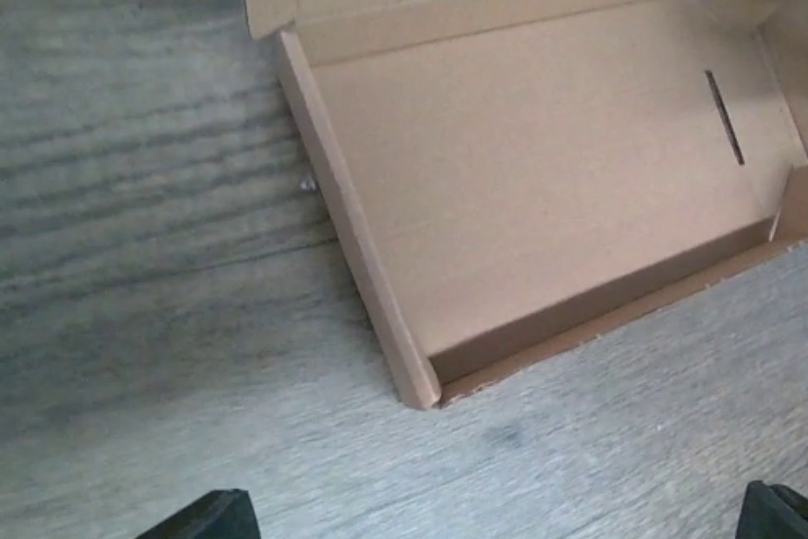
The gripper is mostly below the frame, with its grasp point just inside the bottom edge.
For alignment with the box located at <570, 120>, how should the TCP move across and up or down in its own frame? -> right 32 mm and up 24 mm
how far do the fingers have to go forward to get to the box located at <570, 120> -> about 208 mm
